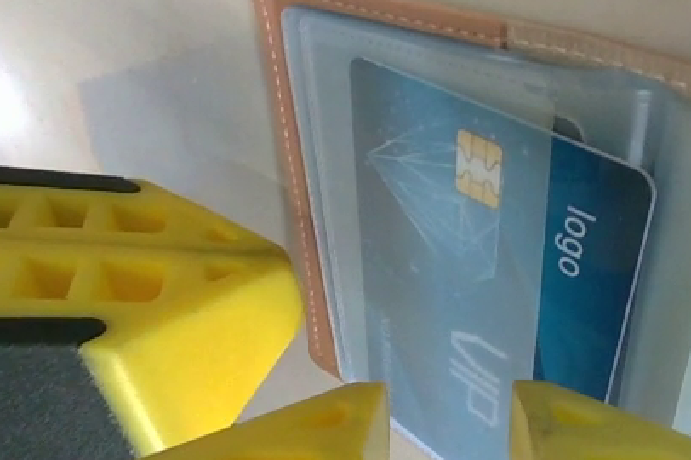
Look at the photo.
To reach the blue credit card near column 479, row 261, how far do I go left or right, up or down, forward or back (inches)? Reply in plain English.

To get to the blue credit card near column 479, row 261: 0.2 inches right, 0.5 inches up and 0.8 inches forward.

